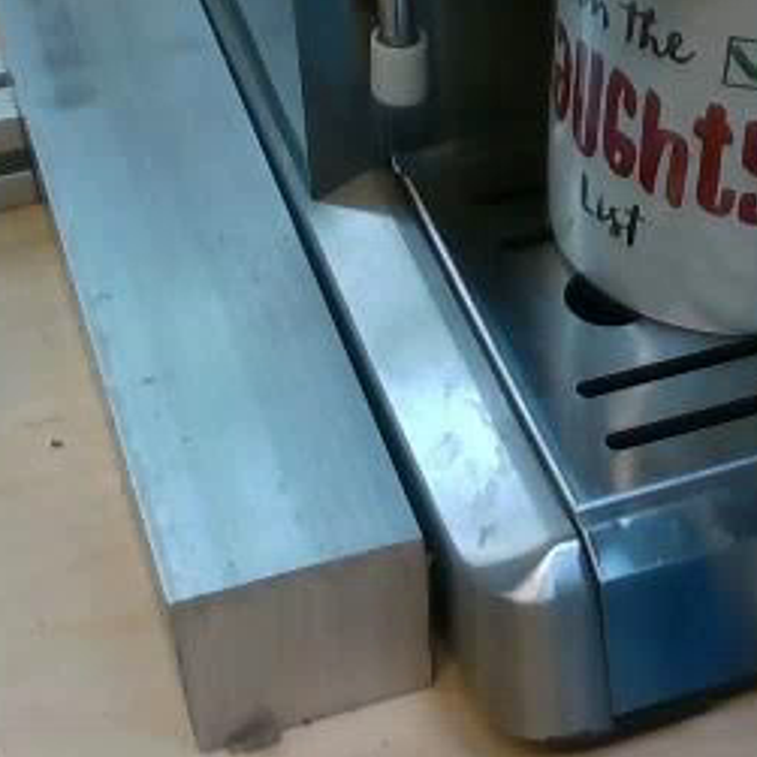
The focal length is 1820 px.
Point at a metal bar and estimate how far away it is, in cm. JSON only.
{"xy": [288, 556], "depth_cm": 35.0}
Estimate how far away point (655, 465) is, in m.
0.358
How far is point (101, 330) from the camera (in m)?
0.391
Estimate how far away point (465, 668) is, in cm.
37.2
